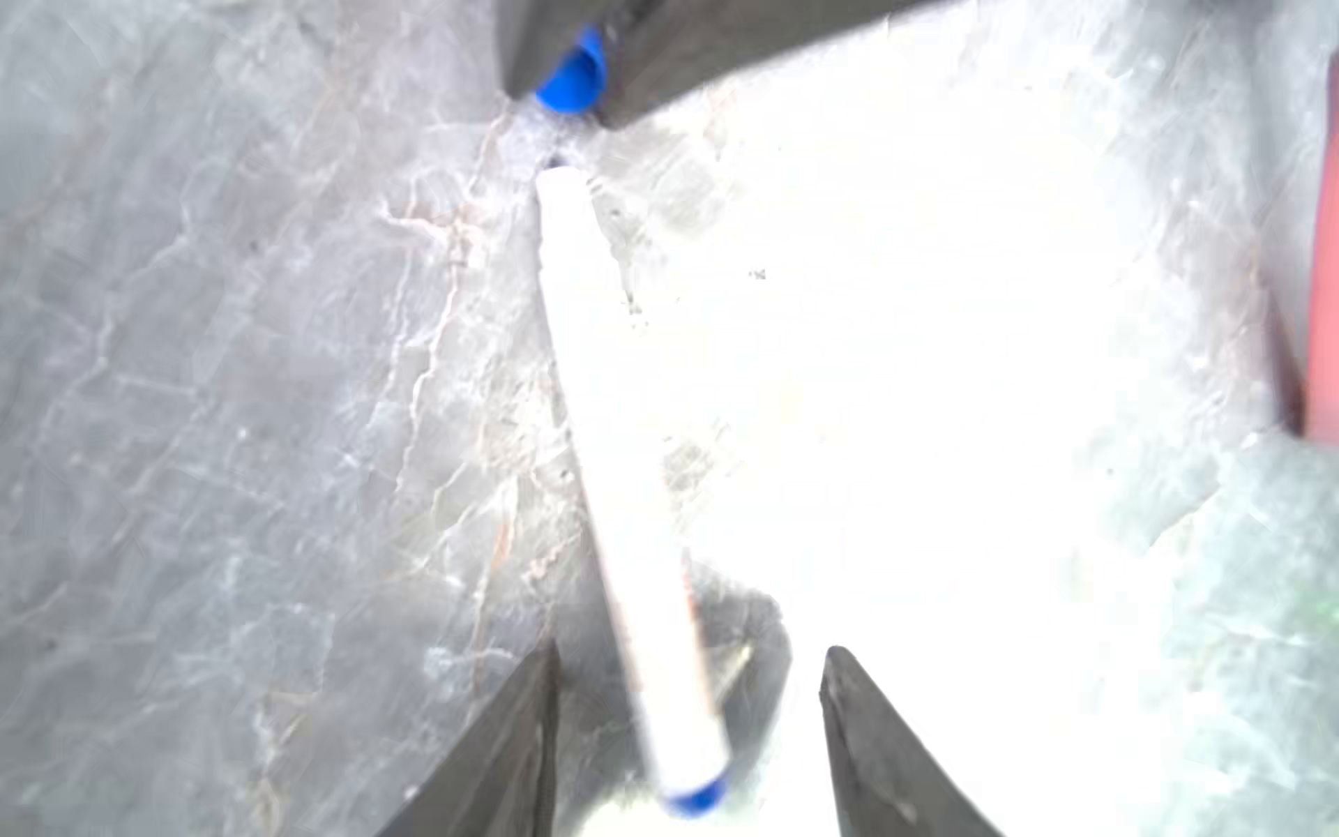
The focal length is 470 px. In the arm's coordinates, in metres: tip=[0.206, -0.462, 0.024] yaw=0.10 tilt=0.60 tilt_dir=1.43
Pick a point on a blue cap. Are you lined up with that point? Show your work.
Blue cap: at (574, 88)
Where the gripper would land, going straight down: (671, 673)
Gap right in the image ~ -0.022 m
Gap up in the image ~ 0.110 m
Image right, in the arm's axes = (cos(yaw), sin(yaw)) = (cos(0.10), sin(0.10)) = (0.995, 0.100)
Image up, in the arm's axes = (-sin(yaw), cos(yaw)) = (-0.100, 0.995)
Move = gap right * image right + gap up * image up = -0.022 * (0.995, 0.100) + 0.110 * (-0.100, 0.995) = (-0.033, 0.107) m
Target = tip + move = (0.206, -0.462) + (-0.033, 0.107) = (0.173, -0.355) m
Length of the move = sqrt((-0.033)**2 + 0.107**2) = 0.112 m
Lined up (within 0.02 m)? 0.112 >= 0.02, so no
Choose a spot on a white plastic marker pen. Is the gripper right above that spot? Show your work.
White plastic marker pen: at (681, 734)
Where the gripper would land, going straight down: (671, 673)
Gap right in the image ~ 0.002 m
Gap up in the image ~ -0.011 m
Image right, in the arm's axes = (cos(yaw), sin(yaw)) = (cos(0.10), sin(0.10)) = (0.995, 0.100)
Image up, in the arm's axes = (-sin(yaw), cos(yaw)) = (-0.100, 0.995)
Move = gap right * image right + gap up * image up = 0.002 * (0.995, 0.100) + (-0.011) * (-0.100, 0.995) = (0.003, -0.011) m
Target = tip + move = (0.206, -0.462) + (0.003, -0.011) = (0.209, -0.473) m
Length of the move = sqrt(0.003**2 + (-0.011)**2) = 0.011 m
Lined up (within 0.02 m)? 0.011 < 0.02, so yes
